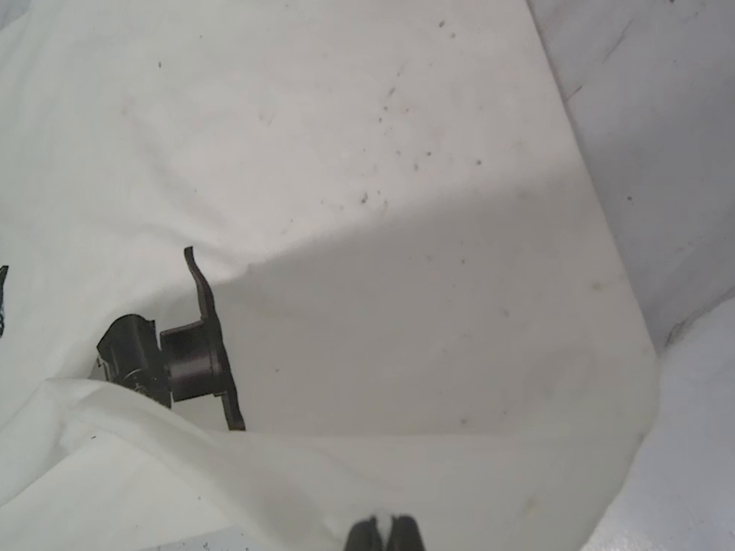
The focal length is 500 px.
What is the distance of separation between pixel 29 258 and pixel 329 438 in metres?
0.262

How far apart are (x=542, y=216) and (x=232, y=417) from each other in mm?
188

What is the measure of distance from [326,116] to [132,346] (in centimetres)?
17.3

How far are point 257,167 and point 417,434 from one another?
15.6cm

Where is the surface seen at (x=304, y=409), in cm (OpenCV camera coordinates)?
(-3.2, 6.3, 25.6)

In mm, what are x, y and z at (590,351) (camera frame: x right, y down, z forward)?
(90, 28, 197)

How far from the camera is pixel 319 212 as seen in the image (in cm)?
25.5

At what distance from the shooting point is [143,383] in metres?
0.300

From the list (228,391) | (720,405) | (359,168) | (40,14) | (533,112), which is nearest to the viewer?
(720,405)

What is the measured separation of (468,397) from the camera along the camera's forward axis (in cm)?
21.9

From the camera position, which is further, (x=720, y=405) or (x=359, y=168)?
(x=359, y=168)

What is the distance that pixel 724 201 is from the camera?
0.179 metres

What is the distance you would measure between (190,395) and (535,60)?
0.242m

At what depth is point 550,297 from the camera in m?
0.204

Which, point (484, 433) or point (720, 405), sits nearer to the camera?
point (720, 405)

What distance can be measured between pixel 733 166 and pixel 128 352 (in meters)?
0.316

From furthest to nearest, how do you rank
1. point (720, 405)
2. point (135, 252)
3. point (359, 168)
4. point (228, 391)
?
point (135, 252), point (228, 391), point (359, 168), point (720, 405)

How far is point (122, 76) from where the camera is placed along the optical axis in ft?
1.058

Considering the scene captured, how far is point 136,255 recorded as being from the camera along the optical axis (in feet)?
1.026

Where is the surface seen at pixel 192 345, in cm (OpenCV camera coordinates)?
(-10.0, 3.7, 28.9)

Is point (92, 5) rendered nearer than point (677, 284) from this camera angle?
No

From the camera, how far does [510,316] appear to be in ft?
0.694

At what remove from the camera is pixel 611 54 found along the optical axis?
0.196 metres
